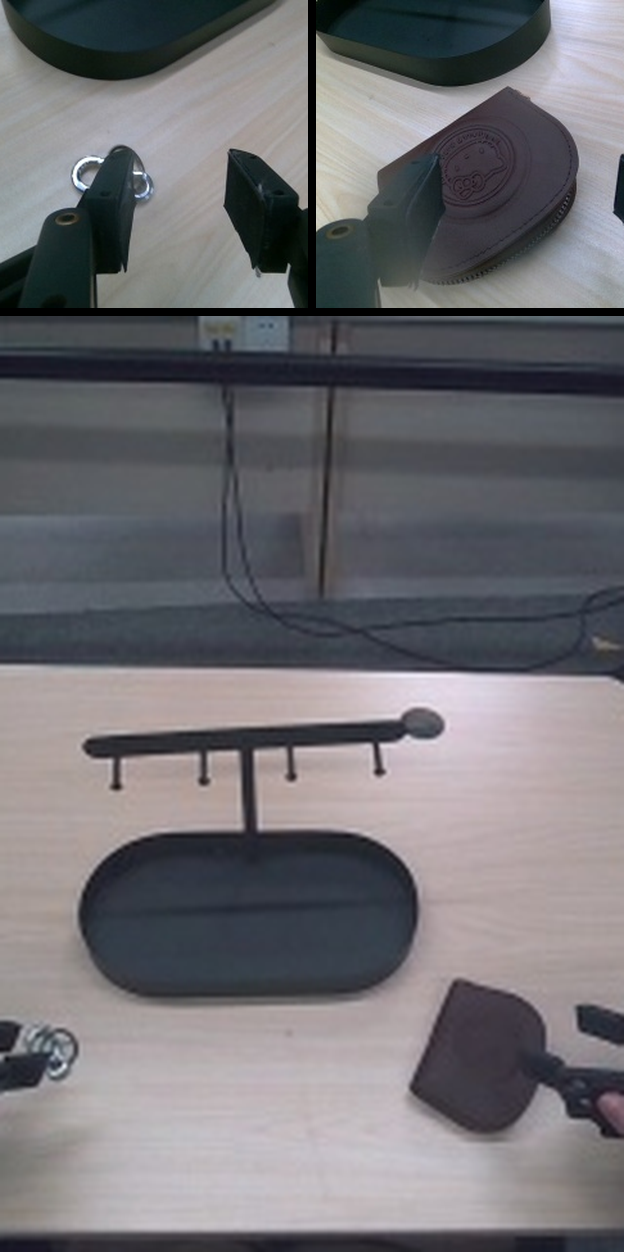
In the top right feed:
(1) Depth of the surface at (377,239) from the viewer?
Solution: From the lens, the surface at (377,239) is about 7.1 cm away.
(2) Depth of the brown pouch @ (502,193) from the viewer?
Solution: From the lens, the brown pouch @ (502,193) is about 13.7 cm away.
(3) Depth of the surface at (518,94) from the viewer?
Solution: From the lens, the surface at (518,94) is about 16.7 cm away.
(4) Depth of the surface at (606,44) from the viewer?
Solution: From the lens, the surface at (606,44) is about 21.6 cm away.
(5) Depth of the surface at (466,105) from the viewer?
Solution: From the lens, the surface at (466,105) is about 22.2 cm away.
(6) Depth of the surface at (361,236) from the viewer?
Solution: From the lens, the surface at (361,236) is about 6.5 cm away.
